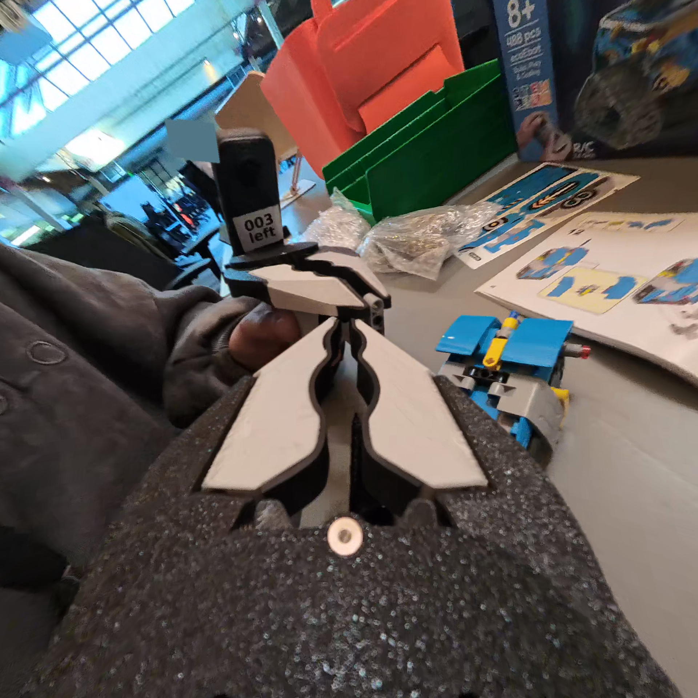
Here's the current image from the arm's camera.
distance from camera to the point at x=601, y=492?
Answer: 5.8 inches
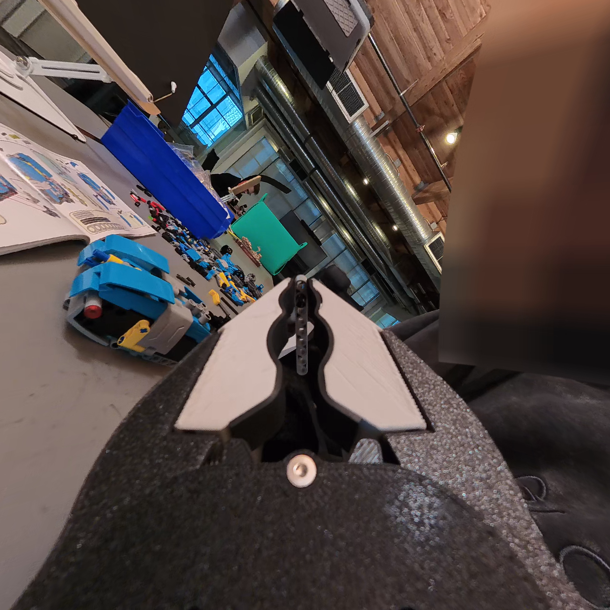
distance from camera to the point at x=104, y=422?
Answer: 5.7 inches
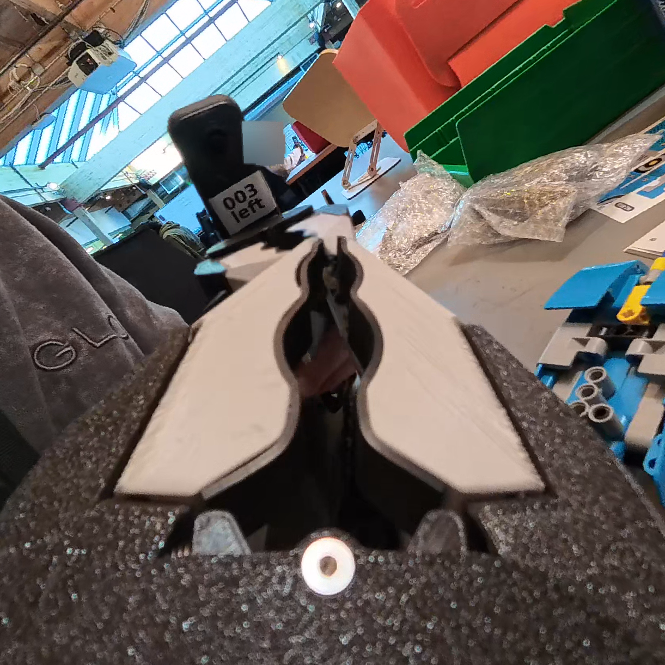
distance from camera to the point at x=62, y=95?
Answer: 169.3 inches
